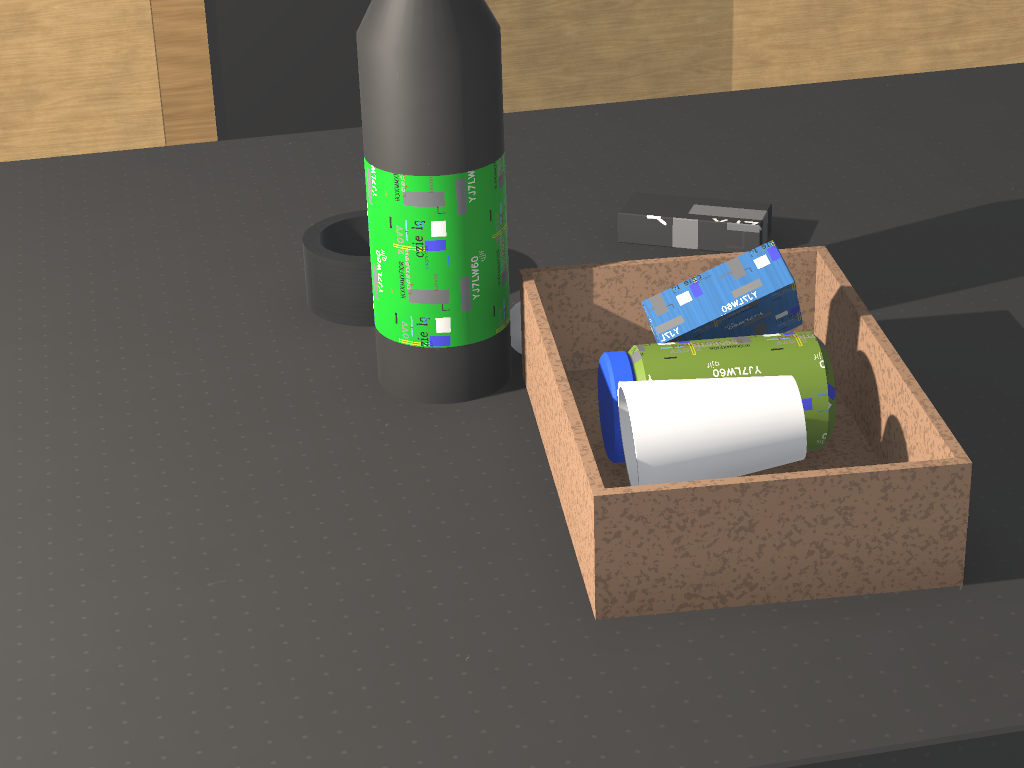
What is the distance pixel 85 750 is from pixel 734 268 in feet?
1.568

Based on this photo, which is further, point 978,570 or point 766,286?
point 766,286

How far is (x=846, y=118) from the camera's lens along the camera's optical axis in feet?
5.917

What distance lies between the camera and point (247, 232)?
63.36 inches

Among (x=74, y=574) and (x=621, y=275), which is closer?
(x=74, y=574)

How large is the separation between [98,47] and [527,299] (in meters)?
2.485

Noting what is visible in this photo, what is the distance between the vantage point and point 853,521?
1.098m

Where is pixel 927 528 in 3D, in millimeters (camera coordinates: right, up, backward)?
(220, -76, -1106)

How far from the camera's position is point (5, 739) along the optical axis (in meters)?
1.025

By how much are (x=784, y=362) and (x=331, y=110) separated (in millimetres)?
1748

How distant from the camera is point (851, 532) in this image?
1.101m

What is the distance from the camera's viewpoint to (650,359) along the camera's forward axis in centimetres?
121.8

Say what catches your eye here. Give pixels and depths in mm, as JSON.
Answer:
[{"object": "cup", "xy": [709, 427], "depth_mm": 1148}]

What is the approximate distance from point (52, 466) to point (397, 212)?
0.859 ft

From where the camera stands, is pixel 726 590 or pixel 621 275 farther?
pixel 621 275

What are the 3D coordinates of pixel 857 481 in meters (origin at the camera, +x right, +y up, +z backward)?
(0.180, -0.051, -1.088)

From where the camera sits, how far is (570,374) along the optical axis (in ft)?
4.473

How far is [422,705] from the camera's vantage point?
1.040 m
